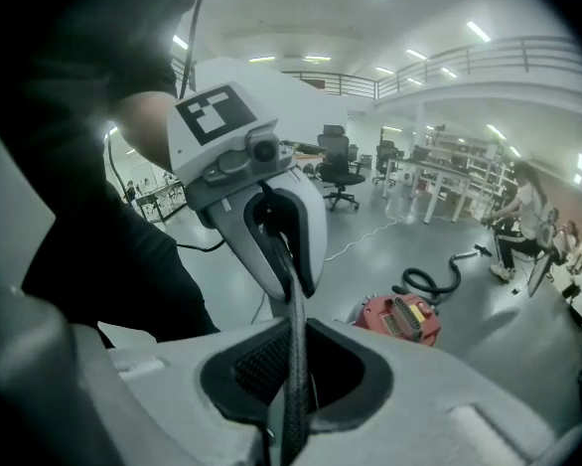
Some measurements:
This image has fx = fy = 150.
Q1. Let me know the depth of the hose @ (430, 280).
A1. 86.2 centimetres

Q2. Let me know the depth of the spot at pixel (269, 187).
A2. 13.6 centimetres

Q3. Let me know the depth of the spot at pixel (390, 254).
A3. 118.8 centimetres

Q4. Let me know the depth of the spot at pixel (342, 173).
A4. 210.4 centimetres

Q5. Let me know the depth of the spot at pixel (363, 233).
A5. 150.9 centimetres

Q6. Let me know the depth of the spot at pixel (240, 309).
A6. 89.0 centimetres

